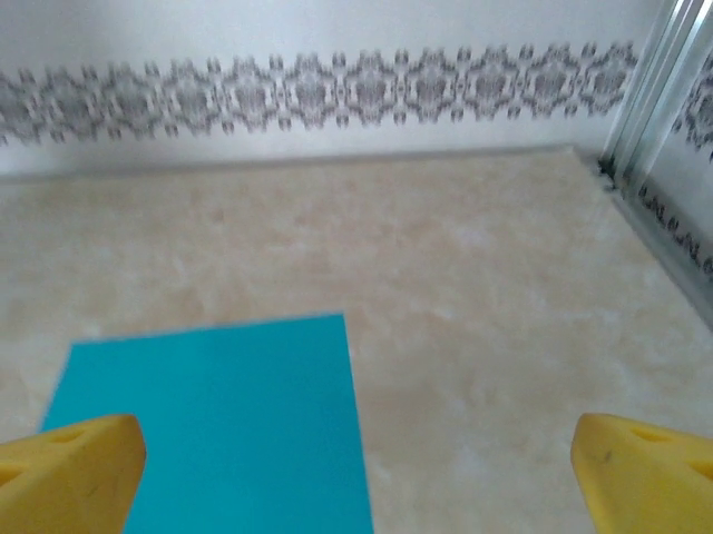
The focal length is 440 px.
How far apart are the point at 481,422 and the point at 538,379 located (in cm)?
5.1

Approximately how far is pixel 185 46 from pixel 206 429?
1.114ft

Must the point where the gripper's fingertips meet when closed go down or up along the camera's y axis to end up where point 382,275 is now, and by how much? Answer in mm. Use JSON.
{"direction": "up", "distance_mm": 32}

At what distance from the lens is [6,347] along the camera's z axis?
0.313 metres

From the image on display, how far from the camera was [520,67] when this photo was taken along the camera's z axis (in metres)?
0.427

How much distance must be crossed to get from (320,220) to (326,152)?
0.111m

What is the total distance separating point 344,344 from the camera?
0.306m

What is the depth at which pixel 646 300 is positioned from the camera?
32.8cm

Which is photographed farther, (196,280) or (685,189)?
(685,189)

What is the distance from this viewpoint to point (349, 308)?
1.082 ft

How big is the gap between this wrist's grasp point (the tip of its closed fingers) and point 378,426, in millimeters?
181

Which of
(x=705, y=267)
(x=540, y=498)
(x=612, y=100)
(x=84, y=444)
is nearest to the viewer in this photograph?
(x=84, y=444)

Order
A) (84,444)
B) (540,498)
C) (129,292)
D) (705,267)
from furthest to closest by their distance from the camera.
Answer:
(705,267), (129,292), (540,498), (84,444)

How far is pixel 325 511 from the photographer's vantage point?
0.756 ft

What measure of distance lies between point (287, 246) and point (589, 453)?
31.8cm

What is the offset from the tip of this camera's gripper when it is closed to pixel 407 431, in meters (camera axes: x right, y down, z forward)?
(0.030, 0.060, 0.168)

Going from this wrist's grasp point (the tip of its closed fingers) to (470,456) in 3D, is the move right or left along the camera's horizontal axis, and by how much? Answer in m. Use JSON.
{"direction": "right", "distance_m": 0.065}

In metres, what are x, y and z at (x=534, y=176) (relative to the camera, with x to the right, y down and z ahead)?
(0.182, -0.098, 0.448)

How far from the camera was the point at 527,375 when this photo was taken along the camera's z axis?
0.285 metres

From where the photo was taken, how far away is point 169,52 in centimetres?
40.3

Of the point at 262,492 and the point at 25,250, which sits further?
the point at 25,250

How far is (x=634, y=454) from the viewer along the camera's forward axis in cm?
7.4

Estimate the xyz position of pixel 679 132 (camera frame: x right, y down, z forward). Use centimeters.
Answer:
(31.7, -13.7, 42.7)

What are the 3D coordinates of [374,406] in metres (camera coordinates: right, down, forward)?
(0.011, 0.084, 0.273)

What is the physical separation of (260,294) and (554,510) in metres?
0.238

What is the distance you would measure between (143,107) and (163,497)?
1.202 feet

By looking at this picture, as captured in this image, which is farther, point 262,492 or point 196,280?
point 196,280
